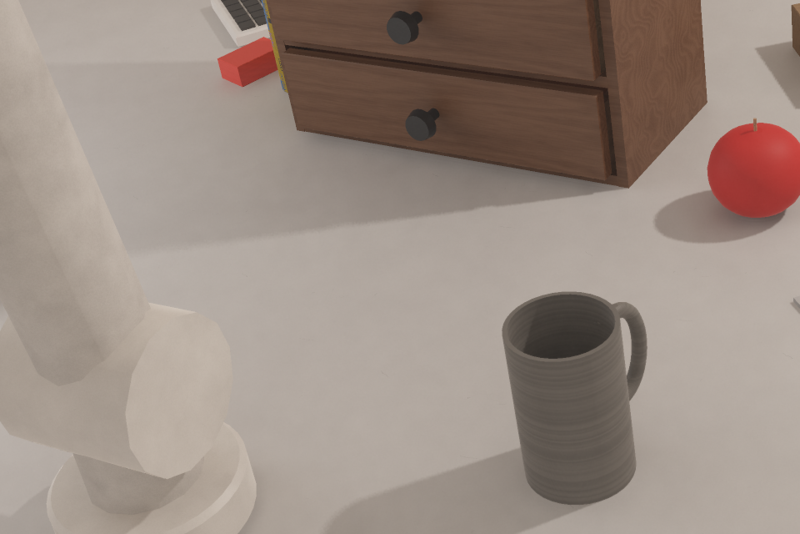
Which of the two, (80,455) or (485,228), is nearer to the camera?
(80,455)

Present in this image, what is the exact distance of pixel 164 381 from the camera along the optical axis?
860 millimetres

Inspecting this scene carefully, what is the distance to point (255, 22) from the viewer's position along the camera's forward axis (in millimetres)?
1598

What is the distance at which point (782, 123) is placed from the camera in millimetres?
1246

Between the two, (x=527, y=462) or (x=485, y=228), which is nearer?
(x=527, y=462)

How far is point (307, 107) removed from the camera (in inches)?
53.19

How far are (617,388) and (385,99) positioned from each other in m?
0.493

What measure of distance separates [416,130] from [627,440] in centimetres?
43.4

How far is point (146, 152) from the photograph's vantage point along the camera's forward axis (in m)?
1.410

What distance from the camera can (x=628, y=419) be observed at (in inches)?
35.17

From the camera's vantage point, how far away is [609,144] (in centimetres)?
119.5

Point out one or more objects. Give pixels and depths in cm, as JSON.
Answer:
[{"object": "mug", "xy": [574, 393], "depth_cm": 85.4}]

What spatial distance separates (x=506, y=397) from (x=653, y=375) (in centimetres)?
10.1

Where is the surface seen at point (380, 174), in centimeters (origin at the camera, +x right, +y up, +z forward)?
(-1.7, 8.1, 129.3)

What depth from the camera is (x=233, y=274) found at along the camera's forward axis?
1.196 meters

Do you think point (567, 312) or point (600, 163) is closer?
point (567, 312)

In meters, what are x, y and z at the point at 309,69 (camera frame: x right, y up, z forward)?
(-0.081, 0.178, 1.322)

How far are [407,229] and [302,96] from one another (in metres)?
0.210
